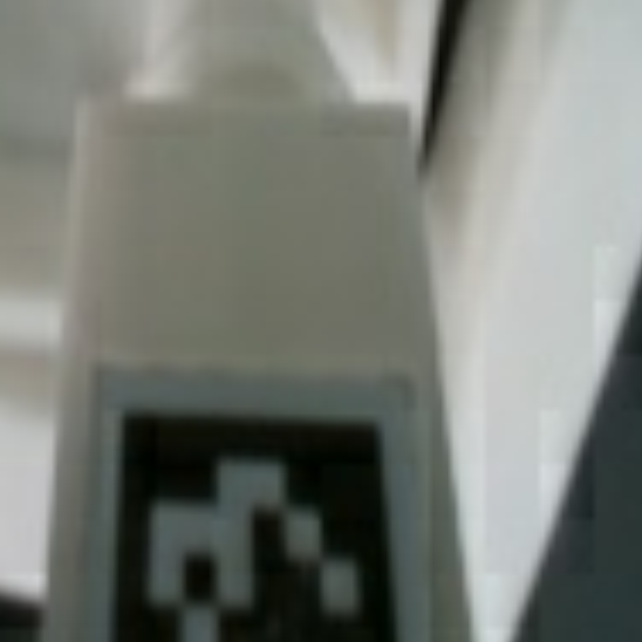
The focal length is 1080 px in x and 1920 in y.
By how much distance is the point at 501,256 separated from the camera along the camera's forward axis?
0.159 m

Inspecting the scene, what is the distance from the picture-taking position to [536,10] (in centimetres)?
15.0

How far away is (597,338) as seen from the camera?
0.166 meters

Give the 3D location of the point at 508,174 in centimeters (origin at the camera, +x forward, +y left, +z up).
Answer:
(15.6, -2.6, 1.2)

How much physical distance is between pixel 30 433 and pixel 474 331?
0.223 ft

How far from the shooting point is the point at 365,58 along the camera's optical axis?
158 millimetres

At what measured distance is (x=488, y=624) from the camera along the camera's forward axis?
18.3cm

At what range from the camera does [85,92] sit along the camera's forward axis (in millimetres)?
172

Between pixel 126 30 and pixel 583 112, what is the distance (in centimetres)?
6.9

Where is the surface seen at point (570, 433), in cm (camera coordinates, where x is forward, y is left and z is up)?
(17.1, -3.7, -0.9)

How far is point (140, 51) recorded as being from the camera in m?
0.171

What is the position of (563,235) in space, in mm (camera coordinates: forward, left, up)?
(159, -34, 7)

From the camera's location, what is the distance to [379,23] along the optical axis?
16.2 centimetres

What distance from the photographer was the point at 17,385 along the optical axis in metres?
0.164
